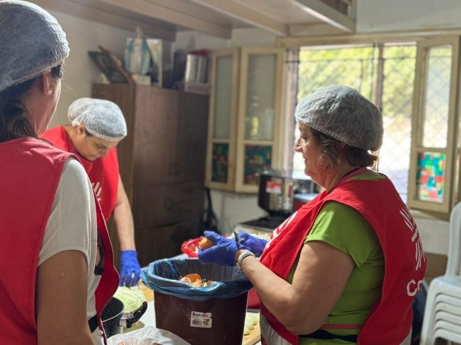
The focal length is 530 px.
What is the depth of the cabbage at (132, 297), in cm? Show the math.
Endpoints: (119, 286), (135, 309)
Actual size: about 10.3 cm
Size in the image = sqrt((135 - 119)^2 + (309 - 286)^2) = 28 px
Depth = focal length * actual size / size in the image = 530 * 10.3 / 28 = 195.0 cm
